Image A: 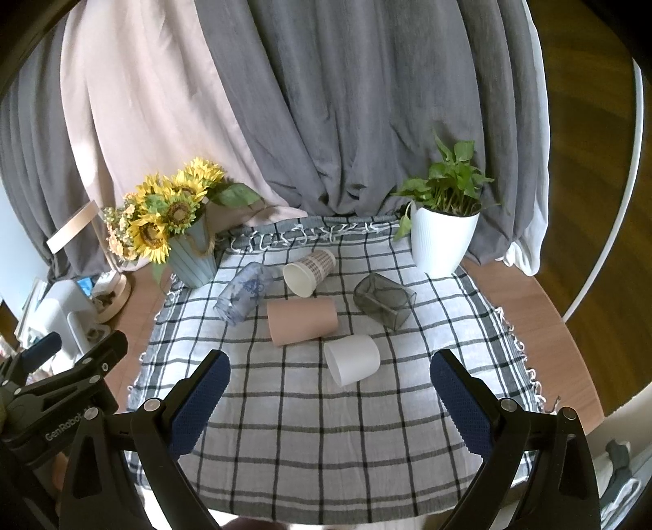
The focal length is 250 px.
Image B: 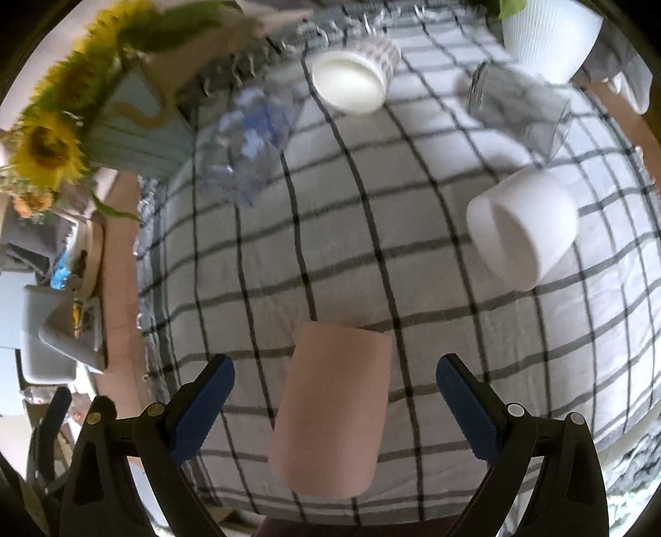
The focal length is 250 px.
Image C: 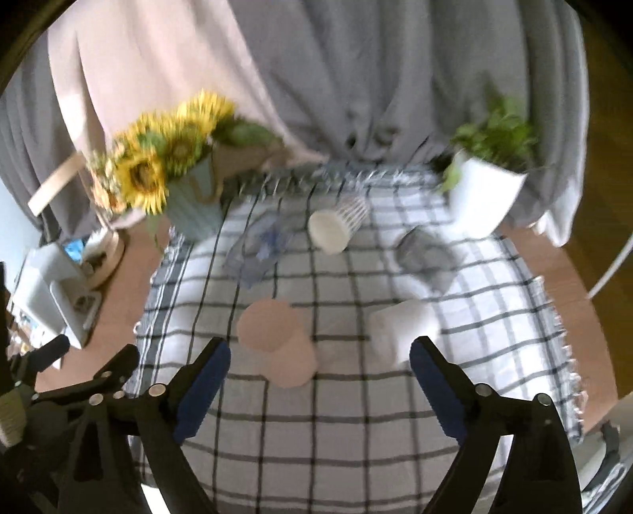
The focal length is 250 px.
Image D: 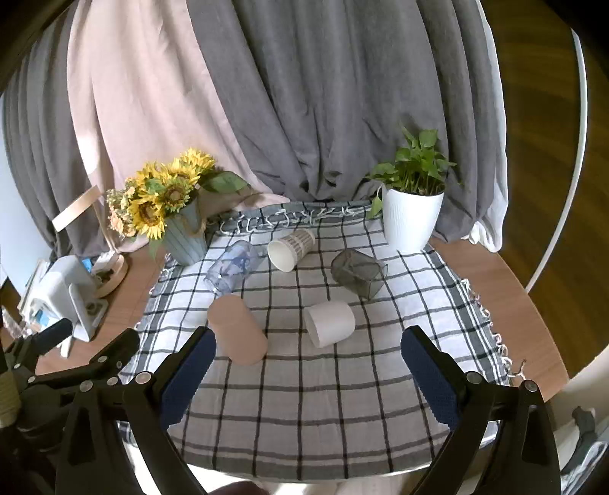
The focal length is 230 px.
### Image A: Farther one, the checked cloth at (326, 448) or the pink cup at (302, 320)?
Farther: the pink cup

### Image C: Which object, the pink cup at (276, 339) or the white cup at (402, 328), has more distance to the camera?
It would be the white cup.

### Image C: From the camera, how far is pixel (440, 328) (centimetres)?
29.3 centimeters.

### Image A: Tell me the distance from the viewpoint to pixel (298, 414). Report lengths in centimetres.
Somewhere near 32.2 centimeters.

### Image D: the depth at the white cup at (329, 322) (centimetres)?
It's 33.0 centimeters away.

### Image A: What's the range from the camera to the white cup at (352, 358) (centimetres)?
32.0 centimeters, roughly.

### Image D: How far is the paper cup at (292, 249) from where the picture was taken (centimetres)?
It's about 47.2 centimeters away.

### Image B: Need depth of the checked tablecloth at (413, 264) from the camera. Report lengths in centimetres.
It's 18.3 centimeters away.

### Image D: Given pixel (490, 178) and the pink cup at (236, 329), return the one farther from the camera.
Pixel (490, 178) is further.

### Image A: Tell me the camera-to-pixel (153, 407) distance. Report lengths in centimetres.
Maybe 6.0 centimeters.

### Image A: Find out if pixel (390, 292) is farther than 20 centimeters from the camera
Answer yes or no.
Yes

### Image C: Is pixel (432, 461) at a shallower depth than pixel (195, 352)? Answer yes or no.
Yes

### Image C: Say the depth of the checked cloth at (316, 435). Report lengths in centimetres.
Roughly 22.0 centimeters.

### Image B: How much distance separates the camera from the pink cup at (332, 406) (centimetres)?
Roughly 12.9 centimeters.

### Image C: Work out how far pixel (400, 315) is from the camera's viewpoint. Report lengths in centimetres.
It's about 24.7 centimeters away.

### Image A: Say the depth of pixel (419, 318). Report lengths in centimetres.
About 42.9 centimeters.

